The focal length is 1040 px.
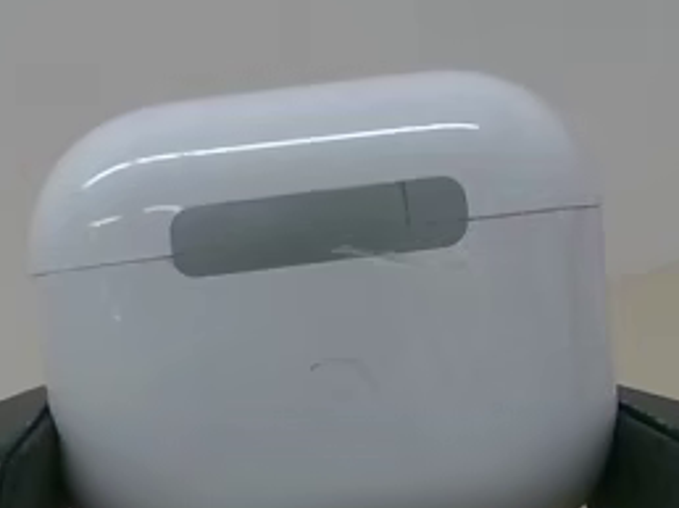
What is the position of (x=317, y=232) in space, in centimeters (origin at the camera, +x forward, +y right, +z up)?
(8.6, -0.2, 0.2)

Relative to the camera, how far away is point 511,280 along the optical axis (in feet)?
0.288

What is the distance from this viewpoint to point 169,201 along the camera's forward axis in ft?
0.281

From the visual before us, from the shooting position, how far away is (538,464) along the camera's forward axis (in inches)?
3.45

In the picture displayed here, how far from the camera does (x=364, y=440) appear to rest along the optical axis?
0.086 metres

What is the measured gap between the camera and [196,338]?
0.278ft

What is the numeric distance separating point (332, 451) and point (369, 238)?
1.8cm

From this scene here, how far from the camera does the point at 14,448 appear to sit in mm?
80

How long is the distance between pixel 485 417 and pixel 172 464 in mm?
26

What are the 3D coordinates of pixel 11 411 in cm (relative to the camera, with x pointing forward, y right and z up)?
(8.9, -2.9, -1.4)

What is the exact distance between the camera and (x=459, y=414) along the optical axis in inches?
3.42

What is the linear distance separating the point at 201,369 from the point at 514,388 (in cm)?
2.6

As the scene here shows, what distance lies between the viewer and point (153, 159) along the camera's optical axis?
0.087 m

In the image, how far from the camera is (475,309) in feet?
0.286

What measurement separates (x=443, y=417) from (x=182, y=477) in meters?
0.022

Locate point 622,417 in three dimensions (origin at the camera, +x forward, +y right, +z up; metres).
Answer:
(0.093, 0.025, -0.014)
